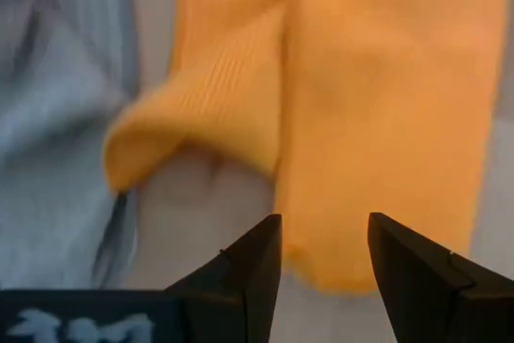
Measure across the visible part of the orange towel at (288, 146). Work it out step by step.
True span ≈ 15.6 cm
Opposite edges: (105, 146), (484, 146)
Span in pixels = 484 - 105 = 379 px
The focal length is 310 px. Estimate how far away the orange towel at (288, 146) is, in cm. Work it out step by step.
Distance from the camera = focal length · true span / span in pixels = 310 · 15.6 / 379 = 12.8 cm
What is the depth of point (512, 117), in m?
0.162
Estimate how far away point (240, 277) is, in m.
0.061
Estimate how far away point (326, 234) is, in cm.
12.4
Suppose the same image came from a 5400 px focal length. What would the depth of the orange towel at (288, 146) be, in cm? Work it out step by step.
Distance from the camera = focal length · true span / span in pixels = 5400 · 15.6 / 379 = 222.3 cm
